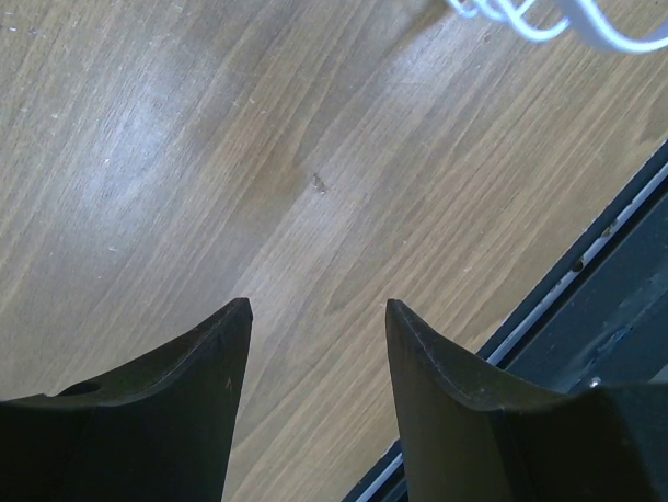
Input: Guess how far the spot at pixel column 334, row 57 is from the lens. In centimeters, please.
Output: Around 20.9 centimeters.
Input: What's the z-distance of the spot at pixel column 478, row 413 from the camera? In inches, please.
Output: It's about 2.1 inches away.
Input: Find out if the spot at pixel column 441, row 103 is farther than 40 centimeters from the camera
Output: No.
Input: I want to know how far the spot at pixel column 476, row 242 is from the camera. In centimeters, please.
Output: Estimated at 26.5 centimeters.
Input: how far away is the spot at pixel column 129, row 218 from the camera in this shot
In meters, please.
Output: The spot at pixel column 129, row 218 sits about 0.217 meters away.
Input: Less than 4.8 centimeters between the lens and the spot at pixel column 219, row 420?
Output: No.
